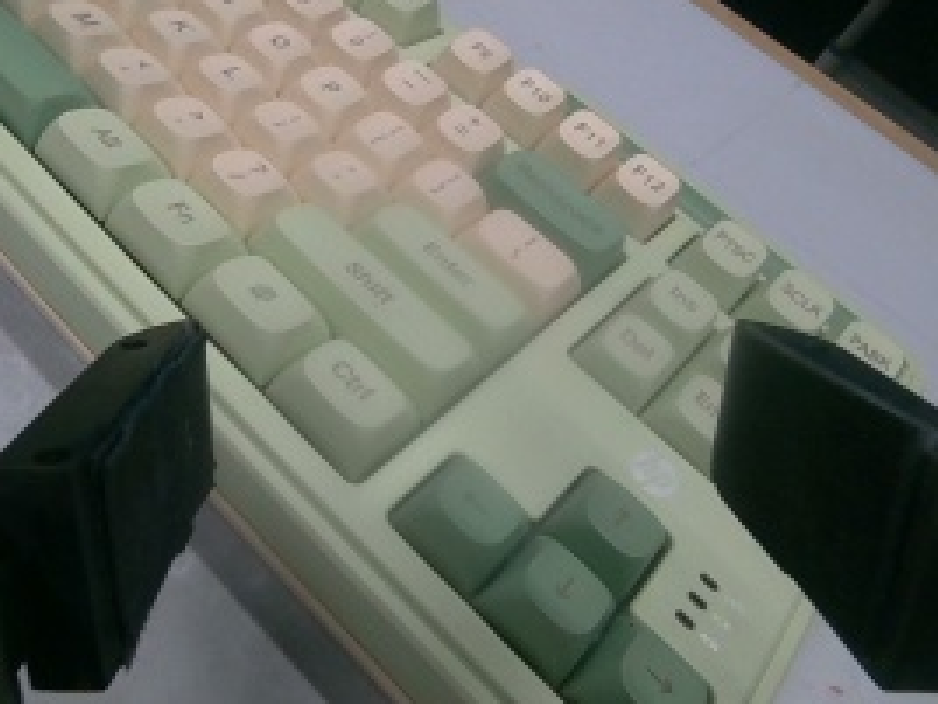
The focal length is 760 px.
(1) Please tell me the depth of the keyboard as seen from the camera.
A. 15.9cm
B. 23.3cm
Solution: A
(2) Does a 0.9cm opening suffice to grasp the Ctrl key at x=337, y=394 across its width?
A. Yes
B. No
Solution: B
